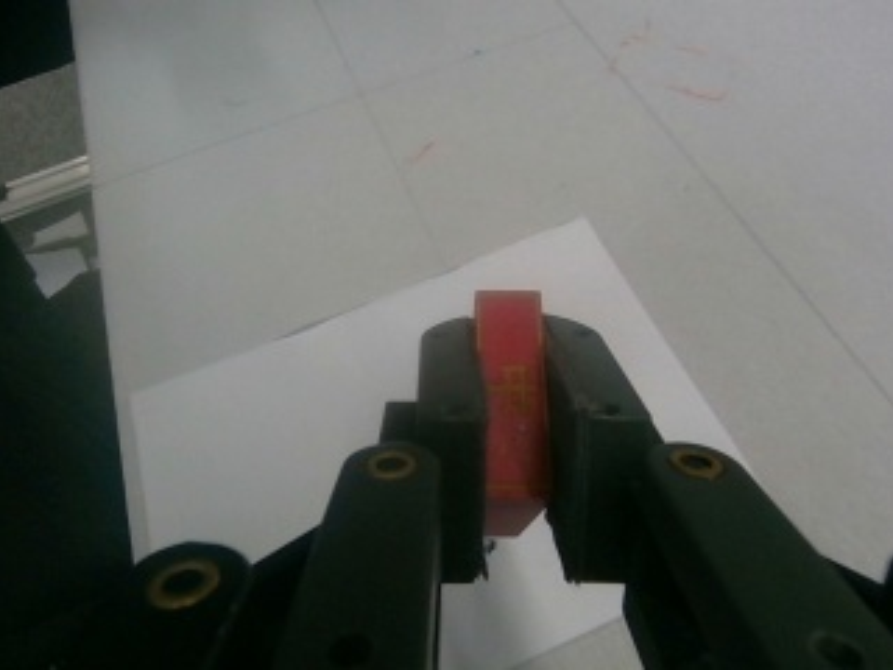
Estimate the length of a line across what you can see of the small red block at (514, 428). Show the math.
Actual size ≈ 4.0 cm
Edges: (507, 292), (521, 532)
Apparent size = √((521 - 507)² + (532 - 292)²) = 240 px
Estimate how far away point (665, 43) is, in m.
0.232
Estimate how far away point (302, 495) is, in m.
0.160
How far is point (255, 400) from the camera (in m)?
0.174
